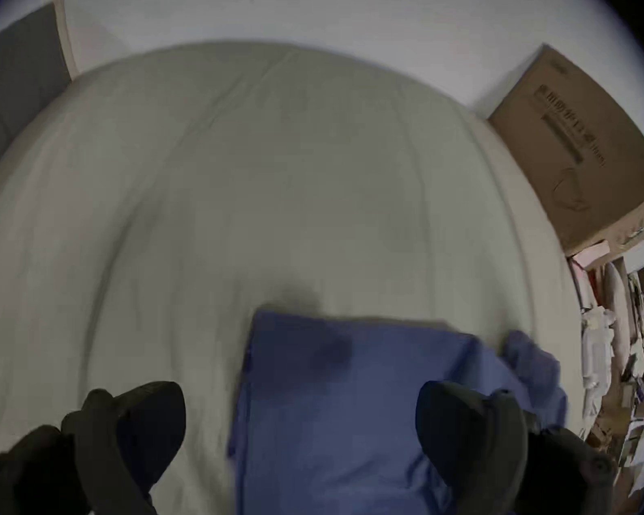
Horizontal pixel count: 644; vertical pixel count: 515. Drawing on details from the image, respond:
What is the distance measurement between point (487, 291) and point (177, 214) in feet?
1.054

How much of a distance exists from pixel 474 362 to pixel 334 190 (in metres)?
0.207

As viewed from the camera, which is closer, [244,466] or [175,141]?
[244,466]

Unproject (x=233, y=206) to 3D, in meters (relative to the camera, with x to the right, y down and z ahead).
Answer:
(-0.072, -0.043, 0.179)

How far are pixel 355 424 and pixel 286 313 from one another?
0.088m

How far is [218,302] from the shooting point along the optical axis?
0.142 metres

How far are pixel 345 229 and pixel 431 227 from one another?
0.104 meters

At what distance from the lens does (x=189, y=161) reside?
0.623 feet

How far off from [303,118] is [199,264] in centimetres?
22.7

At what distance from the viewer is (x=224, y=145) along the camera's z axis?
21.0 cm

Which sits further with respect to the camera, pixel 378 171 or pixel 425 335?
pixel 378 171

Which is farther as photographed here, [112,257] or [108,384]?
[112,257]

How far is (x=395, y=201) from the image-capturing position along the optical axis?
233mm

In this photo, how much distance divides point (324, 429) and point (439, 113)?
61.8cm

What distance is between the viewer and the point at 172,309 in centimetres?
13.0

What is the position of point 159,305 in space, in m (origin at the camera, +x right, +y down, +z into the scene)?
(-0.110, 0.031, 0.128)

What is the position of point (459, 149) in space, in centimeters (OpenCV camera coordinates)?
(26.5, -21.1, 36.8)

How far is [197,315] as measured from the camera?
0.438 feet

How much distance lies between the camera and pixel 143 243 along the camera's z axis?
0.471 feet

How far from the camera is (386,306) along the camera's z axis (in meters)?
0.175

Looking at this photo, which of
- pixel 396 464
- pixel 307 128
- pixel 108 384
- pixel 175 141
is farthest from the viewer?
pixel 307 128

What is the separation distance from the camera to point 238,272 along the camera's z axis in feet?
0.508

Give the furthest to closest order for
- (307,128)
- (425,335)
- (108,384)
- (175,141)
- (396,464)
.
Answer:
1. (307,128)
2. (175,141)
3. (425,335)
4. (396,464)
5. (108,384)
